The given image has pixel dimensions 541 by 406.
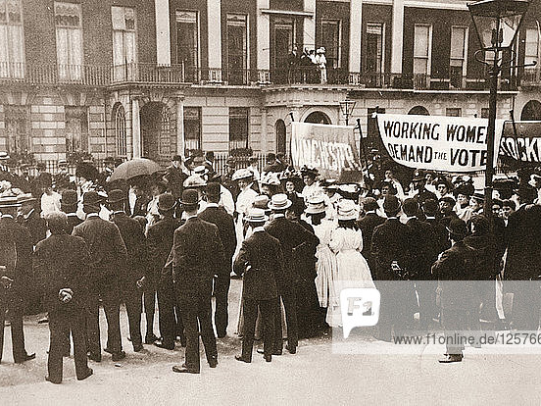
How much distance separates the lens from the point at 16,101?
1950 cm

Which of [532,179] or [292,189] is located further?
[532,179]

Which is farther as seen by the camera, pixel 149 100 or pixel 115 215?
pixel 149 100

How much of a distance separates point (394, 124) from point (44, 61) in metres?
15.7

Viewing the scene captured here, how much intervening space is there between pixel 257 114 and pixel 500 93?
30.1 feet

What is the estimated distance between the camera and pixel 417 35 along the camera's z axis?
20325 mm

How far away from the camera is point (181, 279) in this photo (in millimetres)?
6113

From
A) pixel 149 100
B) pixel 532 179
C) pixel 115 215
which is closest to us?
pixel 115 215

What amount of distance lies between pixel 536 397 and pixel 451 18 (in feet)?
58.2

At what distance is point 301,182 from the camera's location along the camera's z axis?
10764mm

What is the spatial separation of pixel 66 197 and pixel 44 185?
359 centimetres

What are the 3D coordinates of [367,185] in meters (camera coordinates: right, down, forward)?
(1.96, -0.35, 11.39)

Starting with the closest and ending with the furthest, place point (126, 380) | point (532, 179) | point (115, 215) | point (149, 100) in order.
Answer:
point (126, 380)
point (115, 215)
point (532, 179)
point (149, 100)

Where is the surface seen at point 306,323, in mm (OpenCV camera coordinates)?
(470, 1577, 7381)

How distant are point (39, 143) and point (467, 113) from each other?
608 inches

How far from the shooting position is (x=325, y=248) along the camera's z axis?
7.26 m

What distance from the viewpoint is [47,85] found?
65.7 ft

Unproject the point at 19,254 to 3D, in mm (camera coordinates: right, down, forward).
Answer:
(-2953, 604, 6612)

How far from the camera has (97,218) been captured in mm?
6425

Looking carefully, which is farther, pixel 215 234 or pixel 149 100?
pixel 149 100

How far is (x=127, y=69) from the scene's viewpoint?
21.3m

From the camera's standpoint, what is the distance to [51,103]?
2043 centimetres

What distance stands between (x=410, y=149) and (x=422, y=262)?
7.81 ft
